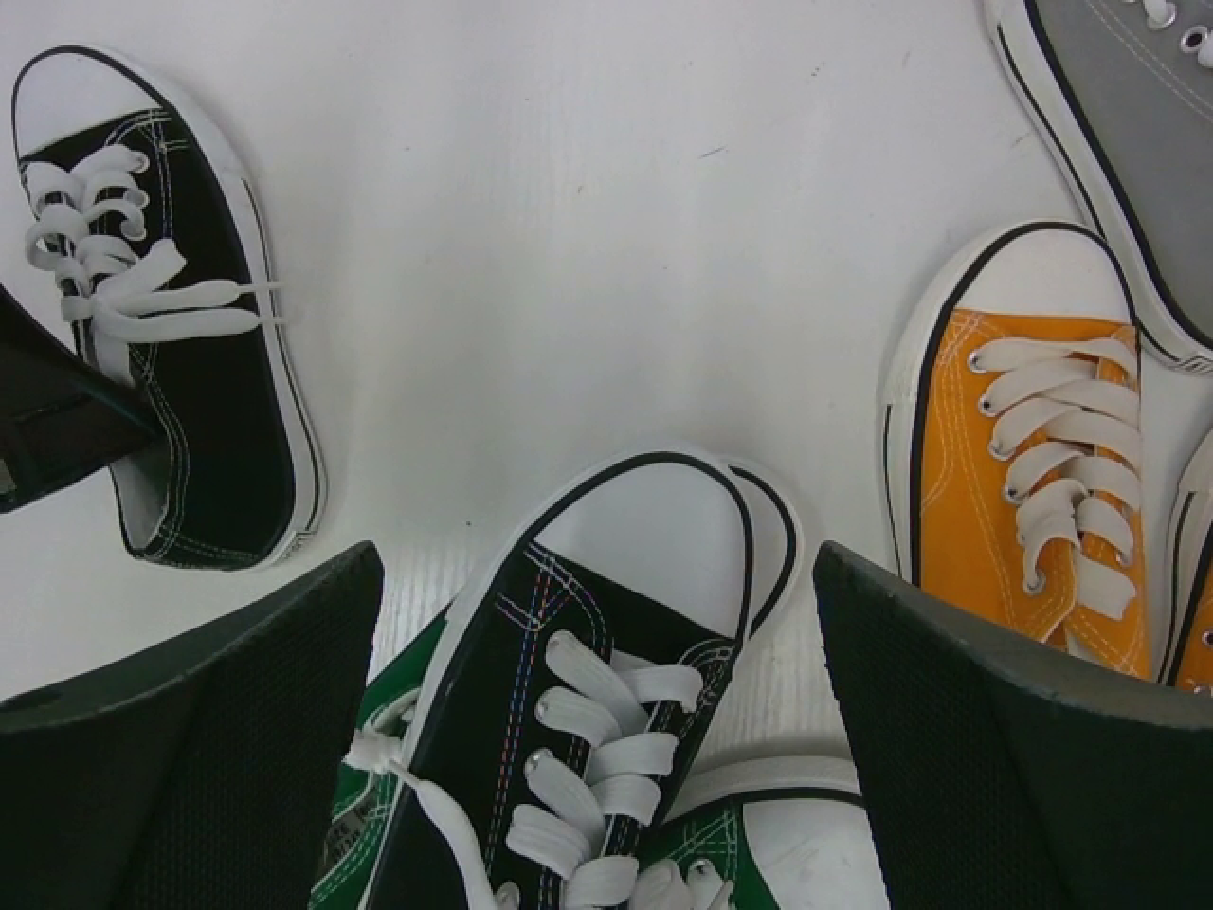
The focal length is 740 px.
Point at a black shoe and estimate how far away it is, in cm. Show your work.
Pixel: (148, 237)
Endpoints: (74, 327), (267, 278)
Size in the image = √((267 − 74)² + (327 − 278)²) = 199 px
True size ≈ 7.9 cm
Distance from the camera = focal length × true size ÷ size in the image = 740 × 7.9 ÷ 199 = 29.4 cm
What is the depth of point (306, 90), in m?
0.360
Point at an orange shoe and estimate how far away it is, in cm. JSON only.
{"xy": [1013, 402], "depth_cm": 26.3}
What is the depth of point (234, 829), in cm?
8.9
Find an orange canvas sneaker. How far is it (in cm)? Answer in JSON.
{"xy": [1189, 541], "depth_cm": 27.8}
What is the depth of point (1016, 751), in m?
0.076
